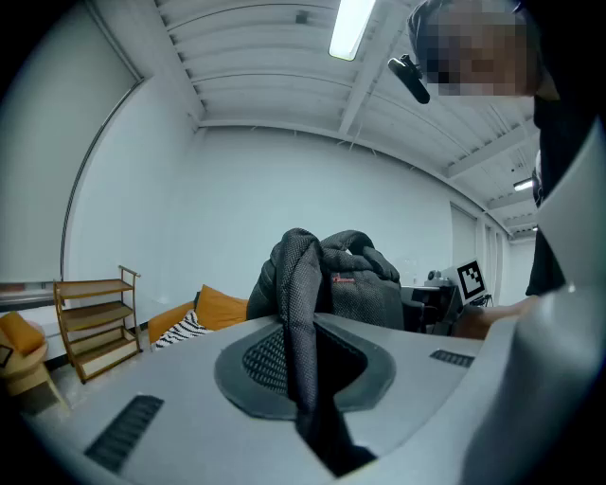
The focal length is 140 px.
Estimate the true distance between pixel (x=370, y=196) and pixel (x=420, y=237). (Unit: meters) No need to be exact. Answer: about 0.93 meters
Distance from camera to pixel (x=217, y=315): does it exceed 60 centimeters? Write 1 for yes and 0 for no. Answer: 1
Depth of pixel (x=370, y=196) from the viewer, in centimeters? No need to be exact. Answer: about 161 centimeters
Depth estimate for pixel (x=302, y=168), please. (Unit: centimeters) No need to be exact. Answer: about 156 centimeters
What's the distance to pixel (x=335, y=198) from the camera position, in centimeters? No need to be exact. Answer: about 157 centimeters
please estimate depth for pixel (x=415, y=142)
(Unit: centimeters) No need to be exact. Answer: about 137 centimeters
